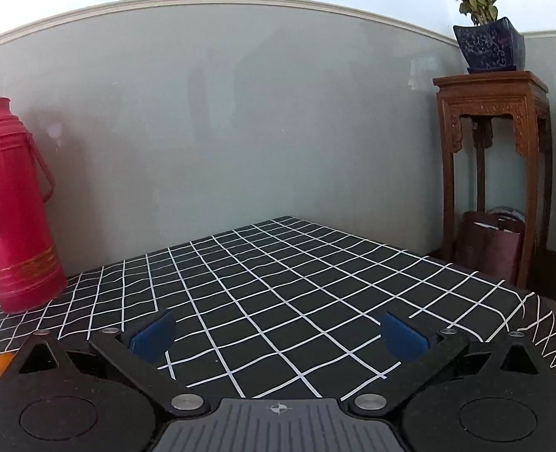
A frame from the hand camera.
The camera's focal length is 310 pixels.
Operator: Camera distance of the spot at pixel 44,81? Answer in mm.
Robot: 439 millimetres
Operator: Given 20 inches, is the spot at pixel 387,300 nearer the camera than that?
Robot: yep
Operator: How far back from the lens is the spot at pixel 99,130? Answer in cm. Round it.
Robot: 51 centimetres
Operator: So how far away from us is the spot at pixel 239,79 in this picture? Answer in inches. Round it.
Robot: 25 inches
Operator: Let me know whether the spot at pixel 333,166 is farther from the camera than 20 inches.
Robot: yep
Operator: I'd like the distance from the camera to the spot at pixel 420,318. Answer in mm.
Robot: 256 millimetres
